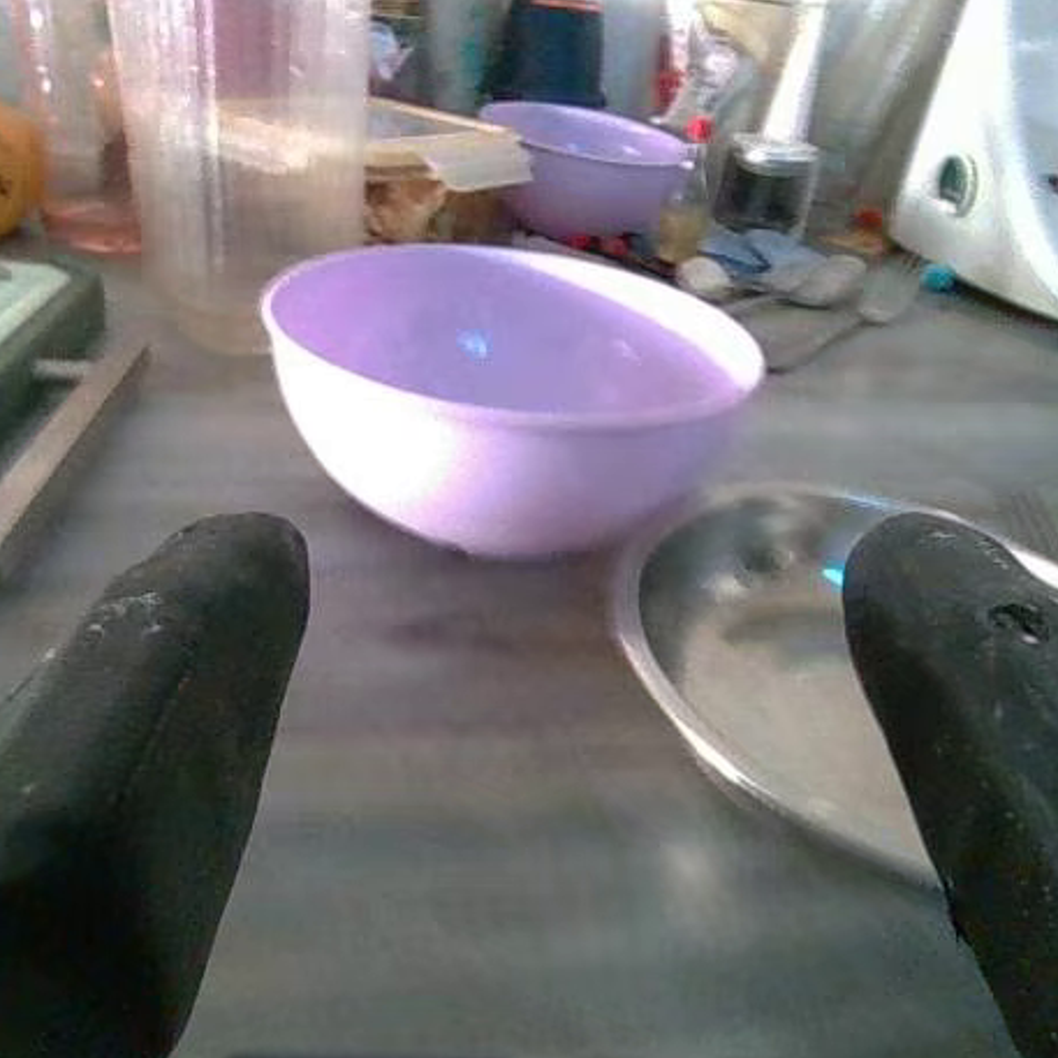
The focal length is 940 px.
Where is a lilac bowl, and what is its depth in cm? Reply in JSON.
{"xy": [505, 390], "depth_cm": 31.0}
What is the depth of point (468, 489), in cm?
22.4
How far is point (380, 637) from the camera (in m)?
0.235
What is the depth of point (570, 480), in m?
0.221
